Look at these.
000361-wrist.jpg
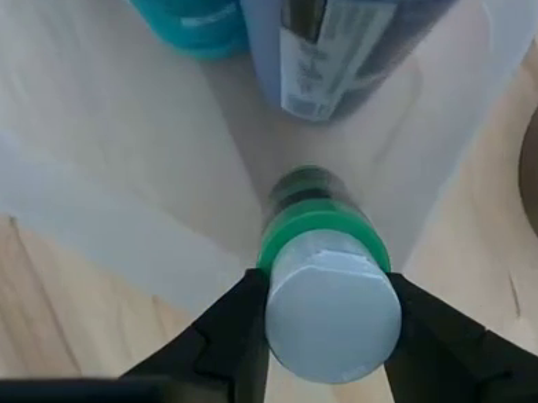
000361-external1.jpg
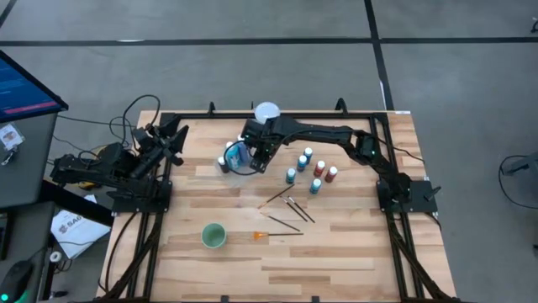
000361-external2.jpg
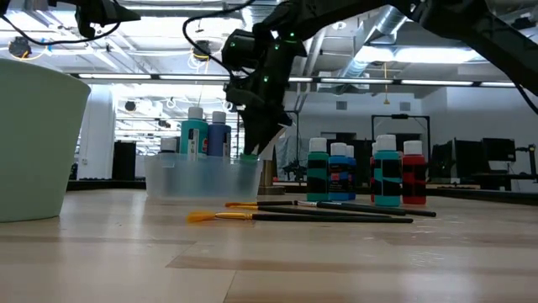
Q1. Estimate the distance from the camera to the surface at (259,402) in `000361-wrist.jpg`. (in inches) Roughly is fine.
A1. 3 in

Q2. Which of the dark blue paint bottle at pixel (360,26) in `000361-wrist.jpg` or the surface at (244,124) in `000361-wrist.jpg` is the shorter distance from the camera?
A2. The dark blue paint bottle at pixel (360,26) in `000361-wrist.jpg`

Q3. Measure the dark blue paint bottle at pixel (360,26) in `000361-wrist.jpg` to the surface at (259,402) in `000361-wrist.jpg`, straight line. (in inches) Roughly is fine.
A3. 3 in

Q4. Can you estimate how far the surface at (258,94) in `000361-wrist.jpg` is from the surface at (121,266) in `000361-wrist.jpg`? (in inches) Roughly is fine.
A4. 4 in

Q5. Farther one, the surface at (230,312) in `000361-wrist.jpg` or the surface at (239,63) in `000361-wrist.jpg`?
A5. The surface at (239,63) in `000361-wrist.jpg`

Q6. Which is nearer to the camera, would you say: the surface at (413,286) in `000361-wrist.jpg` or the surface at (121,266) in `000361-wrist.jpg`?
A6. The surface at (413,286) in `000361-wrist.jpg`

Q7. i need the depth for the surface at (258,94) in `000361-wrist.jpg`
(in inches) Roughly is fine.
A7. 7 in

